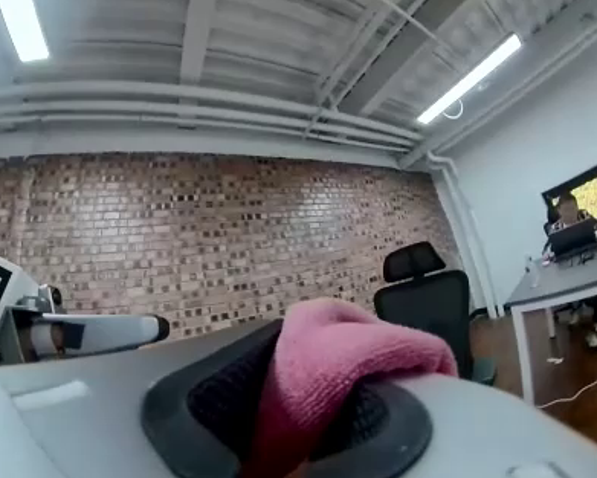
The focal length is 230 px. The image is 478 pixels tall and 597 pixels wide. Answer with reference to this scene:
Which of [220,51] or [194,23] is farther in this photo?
[220,51]

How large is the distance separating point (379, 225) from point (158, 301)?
215.5cm

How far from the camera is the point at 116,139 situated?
1.45 m

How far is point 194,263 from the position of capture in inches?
60.56

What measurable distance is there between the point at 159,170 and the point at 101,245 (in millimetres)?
700

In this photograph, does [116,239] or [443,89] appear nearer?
[116,239]

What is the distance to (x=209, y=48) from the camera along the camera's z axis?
133.7 cm

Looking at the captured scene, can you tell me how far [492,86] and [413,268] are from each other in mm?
2318

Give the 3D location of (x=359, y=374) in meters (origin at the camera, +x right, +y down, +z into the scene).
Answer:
(0.021, 0.048, 0.075)

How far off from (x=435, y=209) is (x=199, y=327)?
321.0 centimetres

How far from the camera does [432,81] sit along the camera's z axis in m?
2.03

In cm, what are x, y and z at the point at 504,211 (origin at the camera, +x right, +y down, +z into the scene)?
(257.5, -26.9, 230.6)

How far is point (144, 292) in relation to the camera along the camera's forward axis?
134.6cm

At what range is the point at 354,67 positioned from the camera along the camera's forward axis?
5.730 ft

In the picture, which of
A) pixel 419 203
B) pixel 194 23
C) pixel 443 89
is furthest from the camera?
pixel 419 203

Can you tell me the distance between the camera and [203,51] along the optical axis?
3.738 ft

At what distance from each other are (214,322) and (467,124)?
3.16 meters

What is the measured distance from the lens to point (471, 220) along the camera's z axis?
264.3 cm

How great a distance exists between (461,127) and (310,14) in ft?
6.76

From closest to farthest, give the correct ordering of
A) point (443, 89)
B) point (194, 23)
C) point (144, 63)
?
point (194, 23), point (144, 63), point (443, 89)

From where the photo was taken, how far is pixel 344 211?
2253 mm

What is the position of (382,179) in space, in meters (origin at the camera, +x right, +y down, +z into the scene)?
(1.036, -0.717, 2.665)

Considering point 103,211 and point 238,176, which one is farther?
point 238,176
